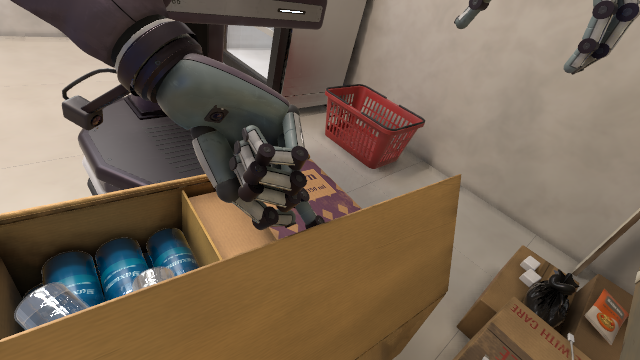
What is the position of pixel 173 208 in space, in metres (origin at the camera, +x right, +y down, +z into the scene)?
(-0.252, 0.049, 0.558)

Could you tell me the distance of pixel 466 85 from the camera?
1.45 metres

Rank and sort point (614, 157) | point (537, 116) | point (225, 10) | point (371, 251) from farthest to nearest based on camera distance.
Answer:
point (537, 116)
point (614, 157)
point (225, 10)
point (371, 251)

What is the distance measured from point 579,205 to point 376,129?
837 mm

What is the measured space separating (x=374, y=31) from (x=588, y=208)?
1252 millimetres

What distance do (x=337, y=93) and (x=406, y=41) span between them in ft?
1.39

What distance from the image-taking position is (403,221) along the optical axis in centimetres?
37.0

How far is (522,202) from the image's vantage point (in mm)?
1402

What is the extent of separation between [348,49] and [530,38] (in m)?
0.86

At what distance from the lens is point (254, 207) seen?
0.27 metres

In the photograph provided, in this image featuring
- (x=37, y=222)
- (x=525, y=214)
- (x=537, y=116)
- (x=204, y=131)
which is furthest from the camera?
(x=525, y=214)

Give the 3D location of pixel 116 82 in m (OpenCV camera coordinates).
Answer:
(-1.010, -0.484, 1.609)

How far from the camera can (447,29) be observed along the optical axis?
1.44 metres

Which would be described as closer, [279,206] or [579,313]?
[279,206]

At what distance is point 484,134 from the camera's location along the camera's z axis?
1.44 m

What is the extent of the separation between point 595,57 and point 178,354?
46.1 cm

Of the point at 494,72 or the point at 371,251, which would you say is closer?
the point at 371,251

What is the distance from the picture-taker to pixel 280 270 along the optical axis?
0.894 ft

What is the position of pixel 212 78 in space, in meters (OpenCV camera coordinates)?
(-0.077, -0.072, 0.231)

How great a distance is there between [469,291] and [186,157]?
37.47 inches

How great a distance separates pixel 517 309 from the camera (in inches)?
29.11

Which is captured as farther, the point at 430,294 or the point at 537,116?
the point at 537,116

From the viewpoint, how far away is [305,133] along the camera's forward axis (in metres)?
1.64
